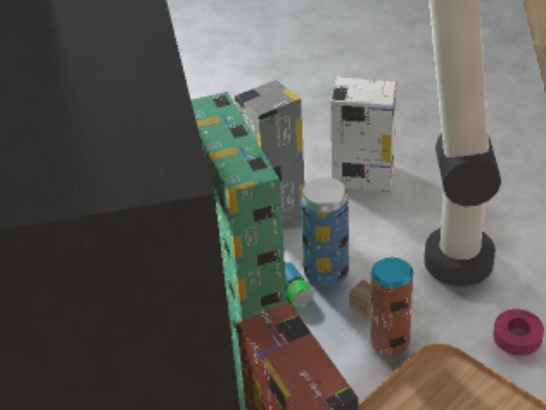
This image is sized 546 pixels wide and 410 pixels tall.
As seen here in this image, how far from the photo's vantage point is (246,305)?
1.180m

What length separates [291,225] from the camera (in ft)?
4.835

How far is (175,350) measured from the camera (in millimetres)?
797

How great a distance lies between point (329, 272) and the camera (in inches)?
52.96

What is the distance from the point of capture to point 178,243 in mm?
726

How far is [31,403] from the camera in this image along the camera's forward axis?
0.801 metres

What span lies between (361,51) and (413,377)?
814mm

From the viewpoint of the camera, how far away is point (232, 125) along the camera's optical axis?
1160 mm

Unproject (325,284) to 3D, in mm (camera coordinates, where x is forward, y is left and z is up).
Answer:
(1360, -75, -111)

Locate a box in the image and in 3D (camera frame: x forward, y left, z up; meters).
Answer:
[242, 210], at (1.086, 0.032, -0.005)

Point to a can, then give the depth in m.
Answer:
(391, 307), 1.200 m

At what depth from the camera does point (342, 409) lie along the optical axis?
0.961 metres

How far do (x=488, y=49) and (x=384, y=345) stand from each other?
814 millimetres

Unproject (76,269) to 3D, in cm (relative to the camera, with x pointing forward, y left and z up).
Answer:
(72.3, 14.0, -4.6)

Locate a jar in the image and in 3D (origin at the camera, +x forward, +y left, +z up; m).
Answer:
(325, 230), at (1.296, -0.071, -0.035)
